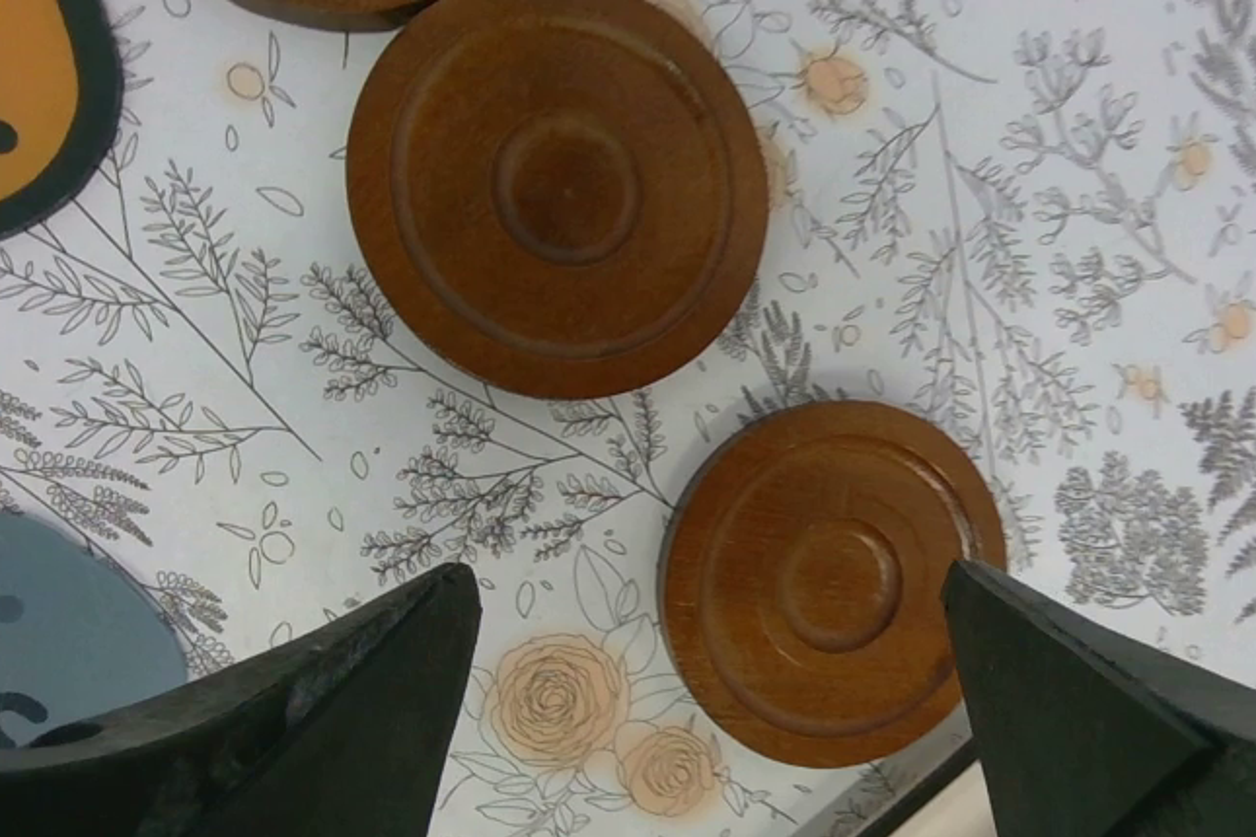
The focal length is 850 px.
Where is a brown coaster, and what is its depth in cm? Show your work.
Position in the image: (832, 582)
Opposite edges: (767, 755), (884, 404)
Size in the image = sqrt((884 - 767)**2 + (755 - 404)**2) = 370 px
Physical size ~ 10.9 cm
Distance = focal length * physical size / size in the image = 850 * 10.9 / 370 = 25.0 cm
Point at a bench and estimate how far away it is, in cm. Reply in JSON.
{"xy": [1149, 292], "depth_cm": 28.3}
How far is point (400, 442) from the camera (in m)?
0.22
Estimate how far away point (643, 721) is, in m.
0.24
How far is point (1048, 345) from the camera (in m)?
0.27
